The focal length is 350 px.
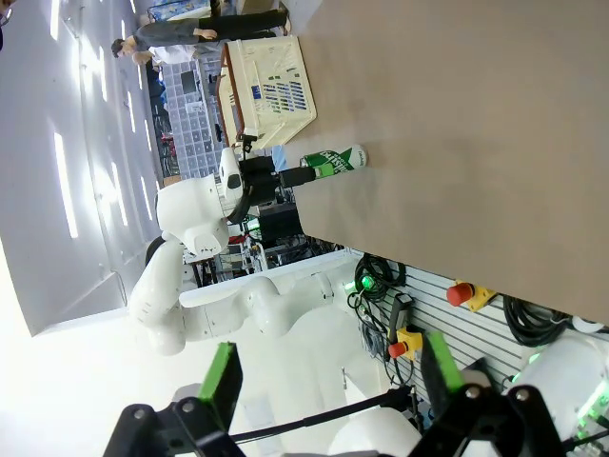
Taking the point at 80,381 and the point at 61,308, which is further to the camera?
the point at 61,308

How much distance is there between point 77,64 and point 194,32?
2058 millimetres

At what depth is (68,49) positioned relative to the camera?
9.583ft

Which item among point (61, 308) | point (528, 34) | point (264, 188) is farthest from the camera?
point (61, 308)

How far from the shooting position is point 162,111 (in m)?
5.68

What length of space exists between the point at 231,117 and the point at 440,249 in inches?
33.85

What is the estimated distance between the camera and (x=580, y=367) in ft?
1.11

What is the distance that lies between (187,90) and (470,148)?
20.565 ft

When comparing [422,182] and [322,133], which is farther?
[322,133]

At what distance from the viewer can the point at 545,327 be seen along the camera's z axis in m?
0.44

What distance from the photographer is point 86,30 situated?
3464 millimetres

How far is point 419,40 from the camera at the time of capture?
411mm

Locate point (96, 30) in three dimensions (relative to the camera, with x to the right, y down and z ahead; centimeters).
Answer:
(-325.3, -315.1, 390.8)

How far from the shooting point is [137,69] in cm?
542.8

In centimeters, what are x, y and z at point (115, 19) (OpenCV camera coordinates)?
(-360.5, -404.9, 482.0)

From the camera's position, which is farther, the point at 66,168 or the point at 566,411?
the point at 66,168

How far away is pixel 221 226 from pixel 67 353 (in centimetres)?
182.3

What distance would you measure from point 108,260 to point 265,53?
3572 millimetres

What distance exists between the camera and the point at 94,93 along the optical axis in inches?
147.03

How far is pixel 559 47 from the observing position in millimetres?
222

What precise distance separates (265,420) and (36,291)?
5.946 feet

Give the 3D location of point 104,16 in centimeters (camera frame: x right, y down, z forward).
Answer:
(-347.8, -373.8, 427.8)

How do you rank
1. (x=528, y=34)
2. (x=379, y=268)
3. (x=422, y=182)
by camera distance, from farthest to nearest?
(x=379, y=268)
(x=422, y=182)
(x=528, y=34)
